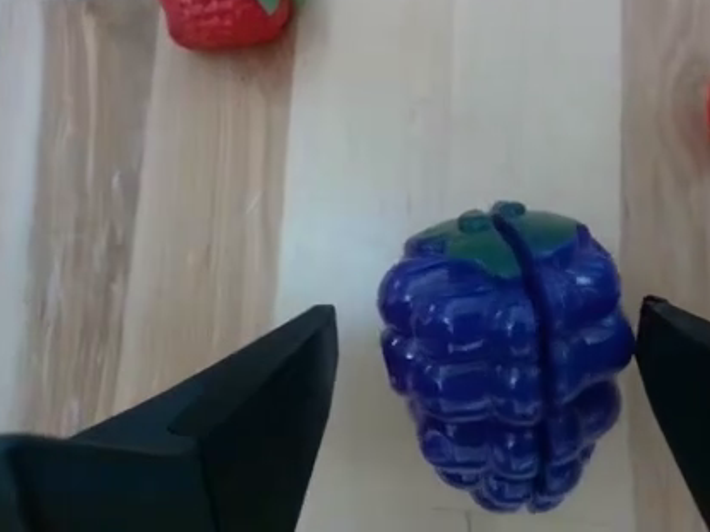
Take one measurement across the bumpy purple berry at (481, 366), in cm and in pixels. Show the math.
Physical size ≈ 4.3 cm
Edge pixels: (394, 388), (630, 329)
Apparent size = √((630 - 394)² + (388 - 329)²) = 243 px
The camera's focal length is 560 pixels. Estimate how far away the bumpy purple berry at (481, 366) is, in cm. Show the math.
Depth = focal length × physical size / apparent size = 560 × 4.3 / 243 = 9.9 cm
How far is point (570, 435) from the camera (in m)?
0.10
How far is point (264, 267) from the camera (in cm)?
14.8
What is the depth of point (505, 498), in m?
0.10
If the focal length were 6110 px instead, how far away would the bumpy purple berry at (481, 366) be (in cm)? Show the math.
Depth = focal length × physical size / apparent size = 6110 × 4.3 / 243 = 108.1 cm
